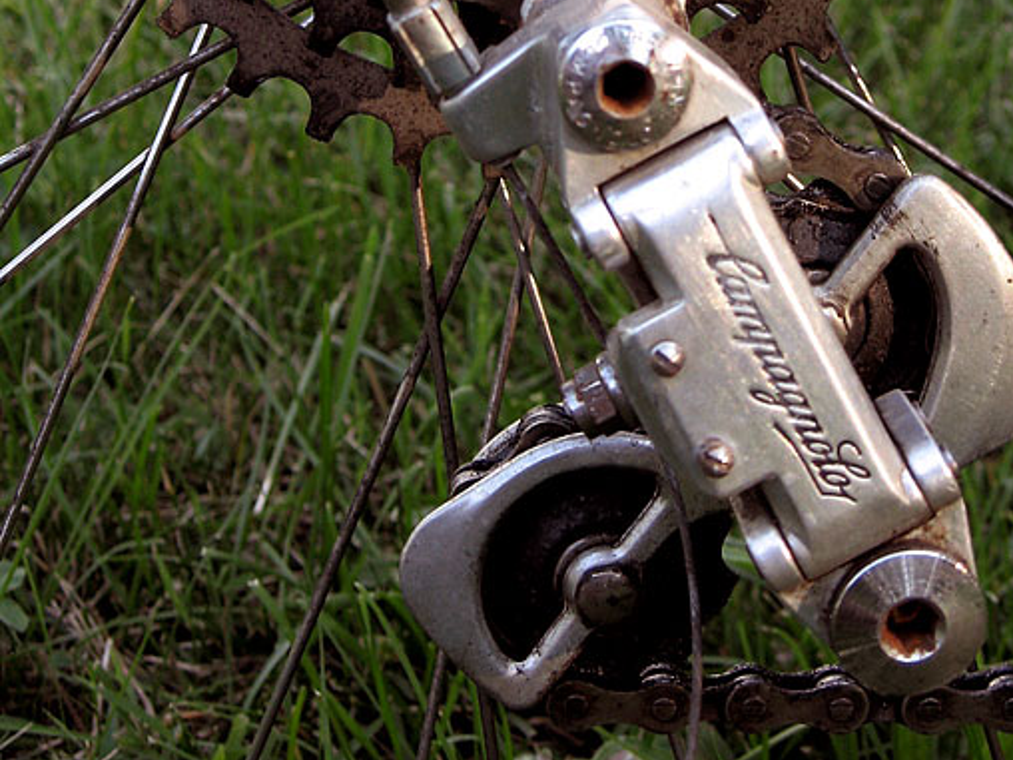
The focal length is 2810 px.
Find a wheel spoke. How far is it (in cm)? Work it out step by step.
Position in the image: (431, 316)
Edge pixels: (415, 168), (455, 471)
Size in the image = √((455 − 415)² + (471 − 168)²) = 306 px
Physical size ≈ 4.4 cm
Depth = focal length × physical size / size in the image = 2810 × 4.4 / 306 = 40.4 cm
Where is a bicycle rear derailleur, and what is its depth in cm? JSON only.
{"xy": [720, 381], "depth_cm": 32.5}
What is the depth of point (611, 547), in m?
0.360
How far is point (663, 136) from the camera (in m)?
0.325
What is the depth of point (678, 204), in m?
0.323
